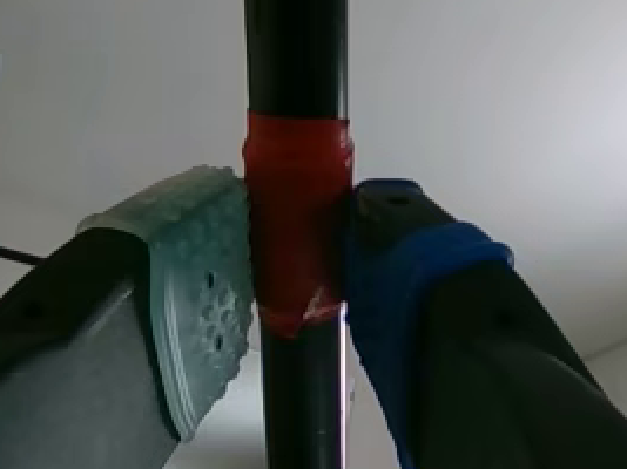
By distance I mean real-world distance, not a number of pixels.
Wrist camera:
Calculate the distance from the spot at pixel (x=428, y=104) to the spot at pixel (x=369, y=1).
Best guess: 0.30 metres.
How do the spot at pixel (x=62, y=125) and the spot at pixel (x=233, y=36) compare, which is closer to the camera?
The spot at pixel (x=233, y=36) is nearer.
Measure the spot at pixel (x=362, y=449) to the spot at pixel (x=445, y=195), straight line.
~0.89 metres
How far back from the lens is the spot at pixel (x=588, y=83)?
Estimated at 1.62 metres.
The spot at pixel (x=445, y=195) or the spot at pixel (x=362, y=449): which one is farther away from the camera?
My answer is the spot at pixel (x=362, y=449).
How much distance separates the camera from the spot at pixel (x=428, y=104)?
The spot at pixel (x=428, y=104) sits about 1.75 metres away.
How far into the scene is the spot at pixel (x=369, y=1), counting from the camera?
I'd estimate 1.52 metres.
